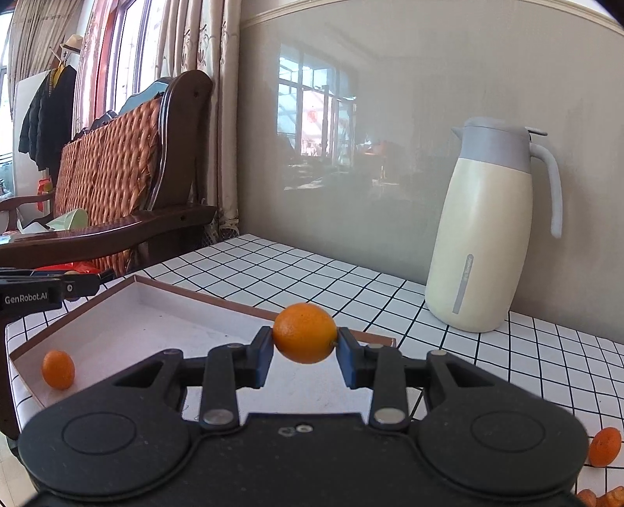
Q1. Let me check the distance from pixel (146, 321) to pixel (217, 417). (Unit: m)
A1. Somewhere around 0.324 meters.

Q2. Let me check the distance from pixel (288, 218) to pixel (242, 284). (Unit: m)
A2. Somewhere around 0.246 meters.

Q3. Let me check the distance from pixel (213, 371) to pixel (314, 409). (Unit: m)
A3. Somewhere around 0.181 meters.

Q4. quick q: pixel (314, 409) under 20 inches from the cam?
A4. yes

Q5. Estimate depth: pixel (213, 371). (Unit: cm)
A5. 7.7 centimeters.

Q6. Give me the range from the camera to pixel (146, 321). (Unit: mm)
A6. It's 324 millimeters away.

